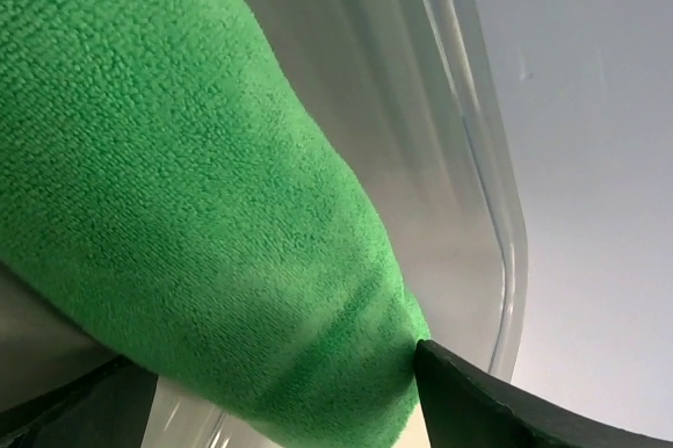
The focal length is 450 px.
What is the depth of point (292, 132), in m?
0.099
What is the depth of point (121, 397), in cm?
11.7
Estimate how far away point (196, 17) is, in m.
0.077
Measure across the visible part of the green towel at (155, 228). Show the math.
Real span ≈ 7.1 cm
Opposite edges: (79, 324), (281, 72)
Apparent span = √((281 − 79)² + (324 − 72)²) = 323 px
